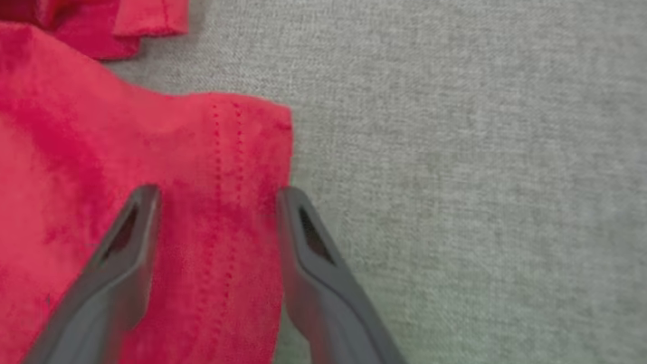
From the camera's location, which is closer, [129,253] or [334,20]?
[129,253]

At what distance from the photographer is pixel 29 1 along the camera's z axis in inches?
4.48

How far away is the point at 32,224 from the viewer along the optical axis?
103mm

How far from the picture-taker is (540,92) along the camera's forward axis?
124 millimetres

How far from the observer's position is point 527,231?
11.4cm

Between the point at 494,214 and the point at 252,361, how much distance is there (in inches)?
2.54

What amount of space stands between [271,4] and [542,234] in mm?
92

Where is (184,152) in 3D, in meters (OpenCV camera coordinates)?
(-0.035, -0.007, 0.109)

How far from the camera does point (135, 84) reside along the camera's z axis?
0.120 m

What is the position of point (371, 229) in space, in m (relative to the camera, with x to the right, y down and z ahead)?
(0.011, 0.011, 0.113)

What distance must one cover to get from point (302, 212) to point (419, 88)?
49 mm

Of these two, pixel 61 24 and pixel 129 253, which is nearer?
pixel 129 253

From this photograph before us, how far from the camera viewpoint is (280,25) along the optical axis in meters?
0.129

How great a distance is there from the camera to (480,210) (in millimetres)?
115

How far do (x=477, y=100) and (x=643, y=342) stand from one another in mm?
61

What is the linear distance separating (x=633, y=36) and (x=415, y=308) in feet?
0.300

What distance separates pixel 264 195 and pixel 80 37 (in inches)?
2.92

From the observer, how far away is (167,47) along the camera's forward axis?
0.409 ft

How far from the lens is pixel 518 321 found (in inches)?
4.27

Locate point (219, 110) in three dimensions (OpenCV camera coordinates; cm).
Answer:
(-2.6, -1.7, 11.0)
